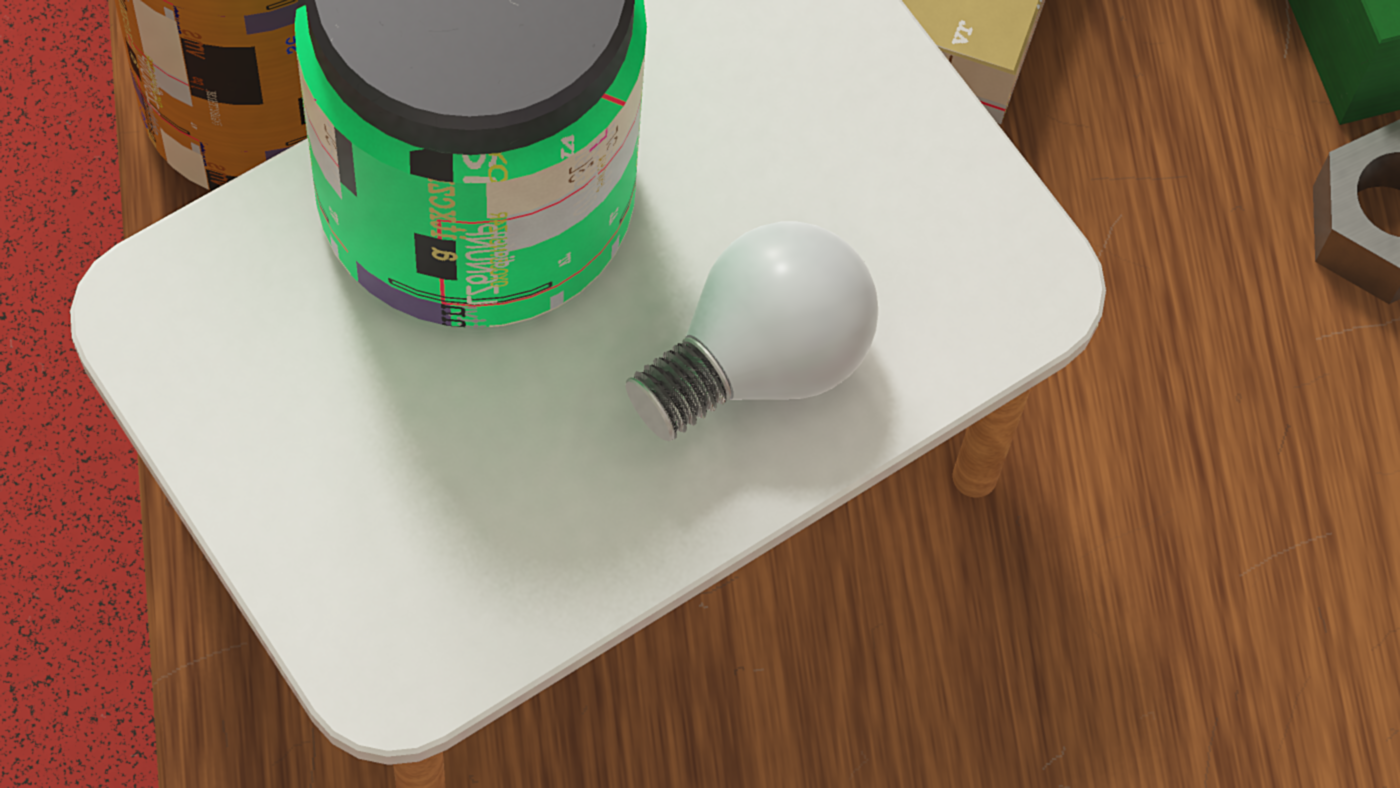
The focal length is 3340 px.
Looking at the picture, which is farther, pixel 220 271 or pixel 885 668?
pixel 885 668

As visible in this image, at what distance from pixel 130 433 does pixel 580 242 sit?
0.356 ft

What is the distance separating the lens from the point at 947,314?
753mm

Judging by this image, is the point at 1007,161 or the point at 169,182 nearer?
the point at 1007,161

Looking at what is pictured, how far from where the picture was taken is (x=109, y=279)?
74.6 cm

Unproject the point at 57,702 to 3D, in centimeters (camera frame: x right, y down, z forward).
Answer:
(-29.5, 14.1, 153.1)

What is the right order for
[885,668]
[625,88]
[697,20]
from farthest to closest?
[885,668]
[697,20]
[625,88]

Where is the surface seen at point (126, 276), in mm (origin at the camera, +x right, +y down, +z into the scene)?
(-128, -26, 747)

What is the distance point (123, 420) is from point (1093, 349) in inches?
10.46

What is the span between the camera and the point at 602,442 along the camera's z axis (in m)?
0.737

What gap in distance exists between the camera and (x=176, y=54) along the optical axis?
0.801 m

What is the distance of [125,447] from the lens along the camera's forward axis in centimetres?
158.1

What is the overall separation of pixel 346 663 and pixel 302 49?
132 mm

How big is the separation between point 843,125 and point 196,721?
216mm

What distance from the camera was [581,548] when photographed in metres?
0.727

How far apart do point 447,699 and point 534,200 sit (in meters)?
0.110

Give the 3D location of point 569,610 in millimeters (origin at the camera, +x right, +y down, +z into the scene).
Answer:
(-28, 47, 722)

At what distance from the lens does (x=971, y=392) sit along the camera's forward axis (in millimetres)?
746

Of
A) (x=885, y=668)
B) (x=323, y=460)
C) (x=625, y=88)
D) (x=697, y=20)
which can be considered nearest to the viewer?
(x=625, y=88)

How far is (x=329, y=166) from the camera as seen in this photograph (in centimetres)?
70.1

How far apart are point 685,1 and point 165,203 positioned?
168 millimetres

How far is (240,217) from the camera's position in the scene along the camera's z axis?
2.473 feet
